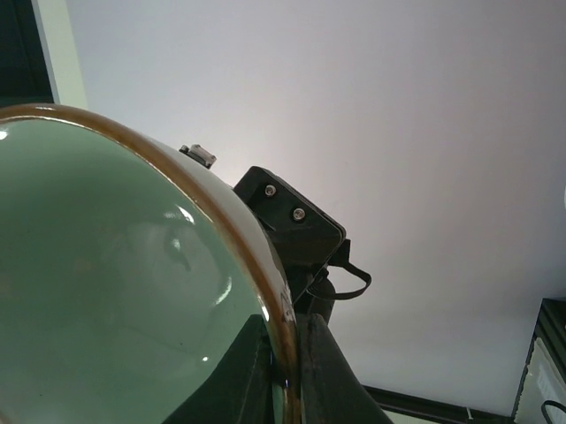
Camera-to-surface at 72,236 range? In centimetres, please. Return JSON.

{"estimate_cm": 12.7}

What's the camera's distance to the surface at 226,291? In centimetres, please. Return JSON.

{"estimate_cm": 12.3}

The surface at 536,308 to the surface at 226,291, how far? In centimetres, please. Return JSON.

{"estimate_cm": 67.9}

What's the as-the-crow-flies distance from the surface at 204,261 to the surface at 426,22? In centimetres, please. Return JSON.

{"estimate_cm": 54.9}

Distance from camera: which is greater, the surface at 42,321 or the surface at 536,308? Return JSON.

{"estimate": "surface at 536,308"}

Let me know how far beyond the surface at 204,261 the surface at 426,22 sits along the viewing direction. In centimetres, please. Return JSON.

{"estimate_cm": 38.8}

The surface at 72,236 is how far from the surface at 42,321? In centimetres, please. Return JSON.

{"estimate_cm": 3.6}

